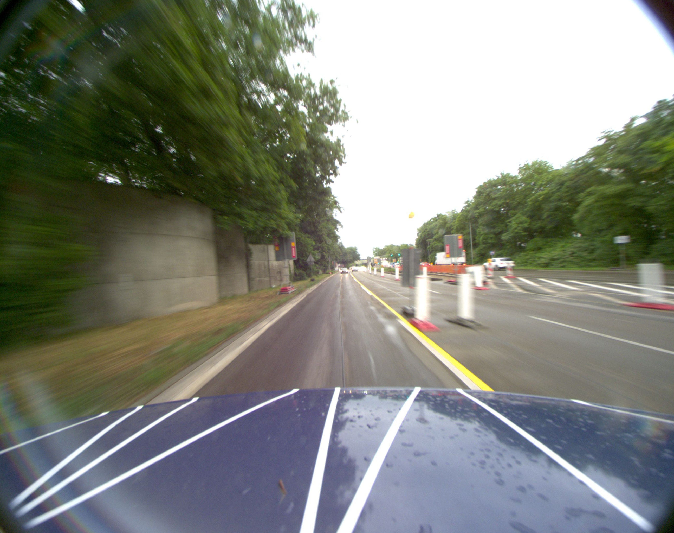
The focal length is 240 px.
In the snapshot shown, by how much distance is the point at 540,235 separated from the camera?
3441 cm

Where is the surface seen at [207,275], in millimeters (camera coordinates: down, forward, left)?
(242, 9608, 5307)

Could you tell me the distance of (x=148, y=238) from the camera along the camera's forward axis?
7.63 metres

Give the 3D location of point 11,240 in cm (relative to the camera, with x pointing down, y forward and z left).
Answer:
(-48, 405, 558)

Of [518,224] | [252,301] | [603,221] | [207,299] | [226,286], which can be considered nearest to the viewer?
[207,299]

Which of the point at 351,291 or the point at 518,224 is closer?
the point at 351,291

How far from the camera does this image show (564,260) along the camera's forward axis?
26851 mm

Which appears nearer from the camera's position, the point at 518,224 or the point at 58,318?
the point at 58,318

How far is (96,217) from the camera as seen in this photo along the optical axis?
6952mm

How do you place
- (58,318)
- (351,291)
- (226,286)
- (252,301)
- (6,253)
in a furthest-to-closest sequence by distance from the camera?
(351,291) > (226,286) > (252,301) > (58,318) > (6,253)

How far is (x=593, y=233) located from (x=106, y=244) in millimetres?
43323

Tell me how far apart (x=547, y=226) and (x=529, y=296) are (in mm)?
31423

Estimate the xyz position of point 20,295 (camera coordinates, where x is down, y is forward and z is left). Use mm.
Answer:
(443, 3999, 5377)

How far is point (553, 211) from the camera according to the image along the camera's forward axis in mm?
32236

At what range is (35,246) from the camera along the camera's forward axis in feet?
13.7

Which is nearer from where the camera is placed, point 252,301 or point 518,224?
point 252,301

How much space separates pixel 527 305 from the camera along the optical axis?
28.9ft

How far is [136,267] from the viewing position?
7.42m

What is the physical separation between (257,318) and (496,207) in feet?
141

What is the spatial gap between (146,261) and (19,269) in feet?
11.1

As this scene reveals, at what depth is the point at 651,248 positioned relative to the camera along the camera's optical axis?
64.6ft

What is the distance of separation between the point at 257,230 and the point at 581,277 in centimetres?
2242

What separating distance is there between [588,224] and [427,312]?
29867 millimetres
